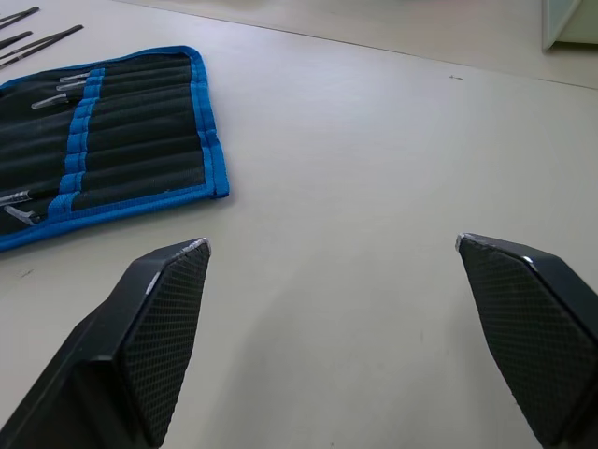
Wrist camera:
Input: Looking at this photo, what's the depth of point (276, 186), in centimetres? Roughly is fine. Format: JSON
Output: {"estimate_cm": 18}
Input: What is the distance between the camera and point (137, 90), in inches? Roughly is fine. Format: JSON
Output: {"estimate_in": 10}
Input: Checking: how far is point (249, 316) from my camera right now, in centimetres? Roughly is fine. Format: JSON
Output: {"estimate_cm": 13}
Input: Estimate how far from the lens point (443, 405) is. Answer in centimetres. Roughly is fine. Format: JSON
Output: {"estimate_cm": 10}
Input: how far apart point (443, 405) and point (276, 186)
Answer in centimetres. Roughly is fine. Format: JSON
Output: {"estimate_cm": 11}
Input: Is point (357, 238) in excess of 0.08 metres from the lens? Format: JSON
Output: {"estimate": true}
